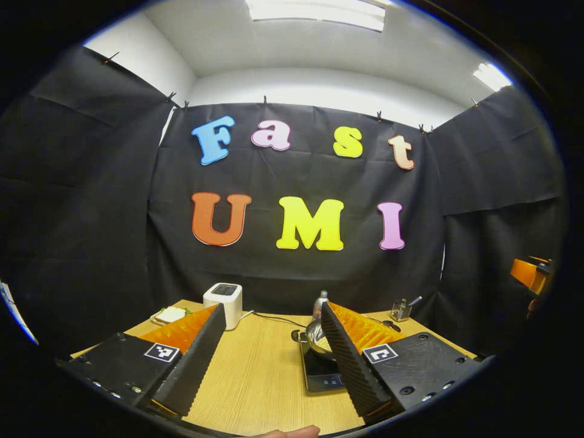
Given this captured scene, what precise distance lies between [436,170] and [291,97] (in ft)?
4.235

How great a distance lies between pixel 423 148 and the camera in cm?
120.6

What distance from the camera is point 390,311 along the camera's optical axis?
86.8 cm

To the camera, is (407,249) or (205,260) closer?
(205,260)

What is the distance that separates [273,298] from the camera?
3.037 ft

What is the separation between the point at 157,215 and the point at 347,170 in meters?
1.150

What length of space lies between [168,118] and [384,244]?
166.1cm

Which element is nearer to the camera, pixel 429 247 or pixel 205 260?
pixel 205 260

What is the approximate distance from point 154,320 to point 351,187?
4.087 ft

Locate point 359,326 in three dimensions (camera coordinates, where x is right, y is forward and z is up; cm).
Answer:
(4.3, 9.8, -7.4)

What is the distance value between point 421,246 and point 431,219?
0.232 metres

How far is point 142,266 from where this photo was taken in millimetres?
754

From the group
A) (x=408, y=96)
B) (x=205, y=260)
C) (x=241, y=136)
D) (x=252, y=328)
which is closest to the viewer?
(x=252, y=328)

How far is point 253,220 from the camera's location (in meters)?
0.990

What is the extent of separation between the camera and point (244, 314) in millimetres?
728

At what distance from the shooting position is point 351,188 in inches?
44.39

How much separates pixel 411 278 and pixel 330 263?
58.3 centimetres

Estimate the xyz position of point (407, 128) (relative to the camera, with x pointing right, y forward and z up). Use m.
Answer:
(0.974, 1.241, 0.848)

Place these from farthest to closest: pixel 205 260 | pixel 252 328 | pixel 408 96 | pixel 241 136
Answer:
pixel 408 96, pixel 241 136, pixel 205 260, pixel 252 328

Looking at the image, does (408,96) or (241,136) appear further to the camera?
(408,96)

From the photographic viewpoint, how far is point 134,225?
73.9cm

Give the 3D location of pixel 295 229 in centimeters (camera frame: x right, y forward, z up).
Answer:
(2.1, 102.0, -6.4)

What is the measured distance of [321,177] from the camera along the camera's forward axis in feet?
3.627
